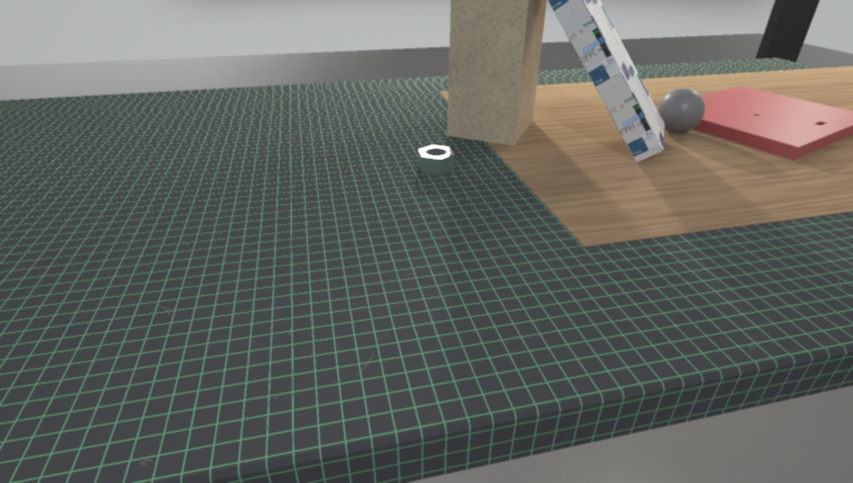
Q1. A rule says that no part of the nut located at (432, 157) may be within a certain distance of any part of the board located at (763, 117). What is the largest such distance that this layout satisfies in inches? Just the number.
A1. 9.5

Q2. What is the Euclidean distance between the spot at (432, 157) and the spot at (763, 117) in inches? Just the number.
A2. 13.0

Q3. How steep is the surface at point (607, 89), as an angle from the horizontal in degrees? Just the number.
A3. 90

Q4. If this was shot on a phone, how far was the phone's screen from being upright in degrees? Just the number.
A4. 32

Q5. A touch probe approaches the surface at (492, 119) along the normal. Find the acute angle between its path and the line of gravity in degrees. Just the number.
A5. 90

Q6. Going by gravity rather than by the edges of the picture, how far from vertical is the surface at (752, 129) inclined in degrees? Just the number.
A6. 88

